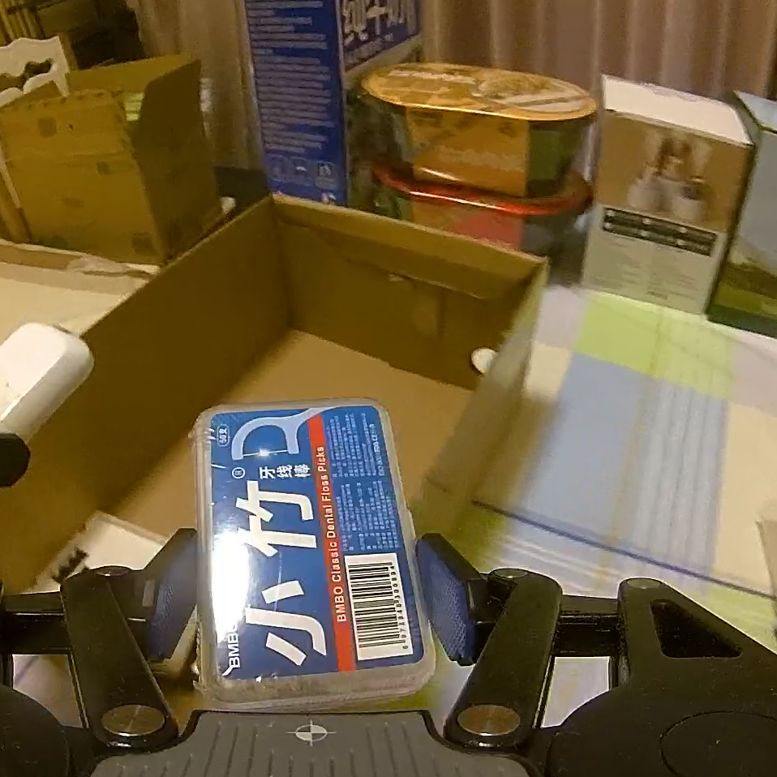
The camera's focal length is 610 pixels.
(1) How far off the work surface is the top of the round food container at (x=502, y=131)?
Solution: About 17.8 centimetres
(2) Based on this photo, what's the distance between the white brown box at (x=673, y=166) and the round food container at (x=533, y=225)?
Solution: About 13.9 centimetres
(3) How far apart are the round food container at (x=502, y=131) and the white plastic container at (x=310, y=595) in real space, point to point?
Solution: About 42.7 centimetres
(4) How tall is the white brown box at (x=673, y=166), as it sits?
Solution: About 18.1 centimetres
